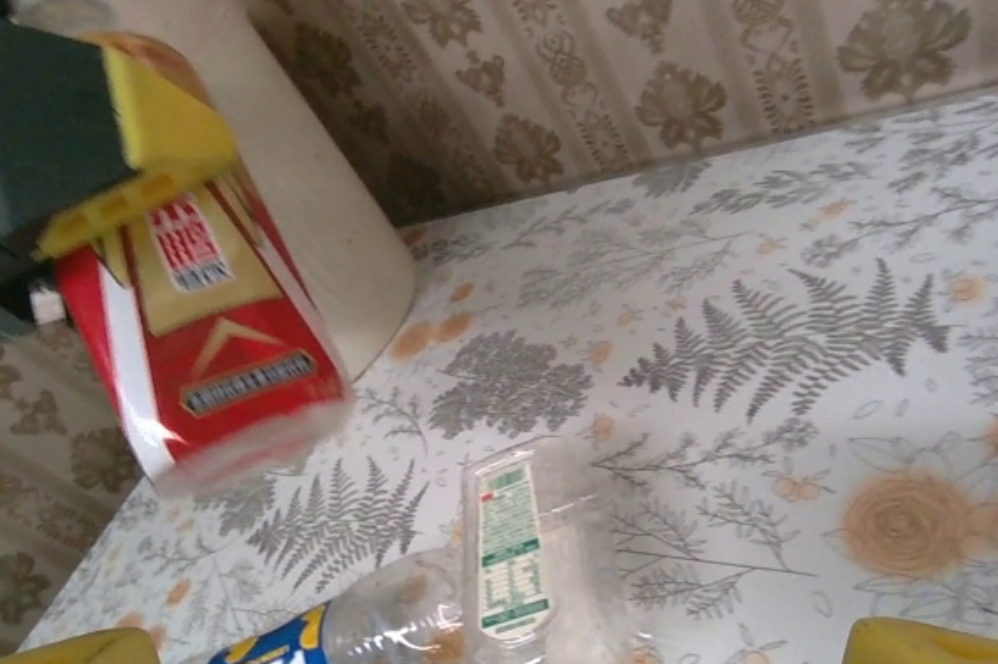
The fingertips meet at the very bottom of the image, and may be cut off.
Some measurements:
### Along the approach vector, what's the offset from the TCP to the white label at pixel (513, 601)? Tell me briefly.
134 millimetres more.

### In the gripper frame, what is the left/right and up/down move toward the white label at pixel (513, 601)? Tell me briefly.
Move the gripper 8 millimetres right and 110 millimetres down.

